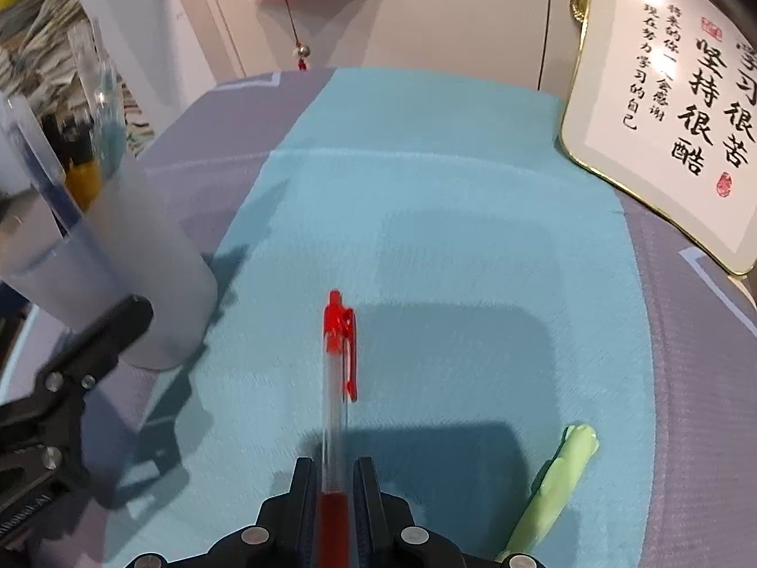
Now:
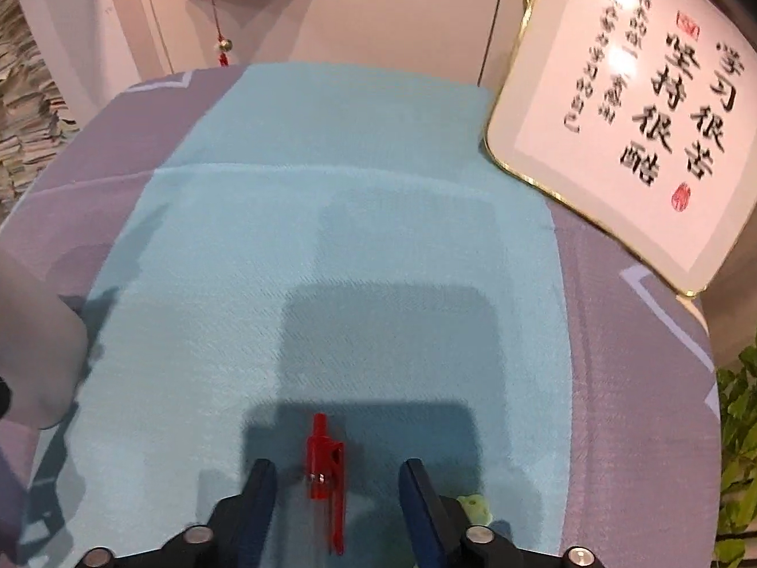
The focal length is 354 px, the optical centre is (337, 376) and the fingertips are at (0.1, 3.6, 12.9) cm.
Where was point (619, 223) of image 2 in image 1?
[675, 209]
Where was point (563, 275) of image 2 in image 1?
[634, 251]
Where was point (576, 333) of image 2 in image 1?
[650, 298]
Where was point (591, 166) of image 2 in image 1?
[649, 159]
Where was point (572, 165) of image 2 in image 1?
[633, 159]
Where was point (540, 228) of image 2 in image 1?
[612, 212]
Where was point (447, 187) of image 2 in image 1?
[531, 176]
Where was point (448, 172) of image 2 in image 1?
[530, 163]
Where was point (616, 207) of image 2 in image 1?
[672, 195]
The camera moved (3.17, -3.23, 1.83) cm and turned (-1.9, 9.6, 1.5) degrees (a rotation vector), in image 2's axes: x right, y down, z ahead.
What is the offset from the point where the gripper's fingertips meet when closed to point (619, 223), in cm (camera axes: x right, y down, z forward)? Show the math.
Match in image 1: (675, 209)
Lens distortion: too large to triangulate
Estimated depth ≈ 15.5 cm
Right of the camera ≈ 17.9 cm
Down from the camera ≈ -9.7 cm
Offset = (right, down, depth) − fingertips = (17.9, -9.7, 15.5) − (0.1, 3.6, 12.9) = (17.8, -13.3, 2.6) cm
If I closed now, would that point be between the fingertips? no
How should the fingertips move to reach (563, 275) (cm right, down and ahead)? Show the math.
Match in image 1: (634, 251)
Lens distortion: too large to triangulate
Estimated depth ≈ 15.6 cm
Right of the camera ≈ 12.1 cm
Down from the camera ≈ -5.4 cm
Offset = (right, down, depth) − fingertips = (12.1, -5.4, 15.6) − (0.1, 3.6, 12.9) = (12.0, -9.0, 2.7) cm
If I closed now, would that point be between the fingertips? no
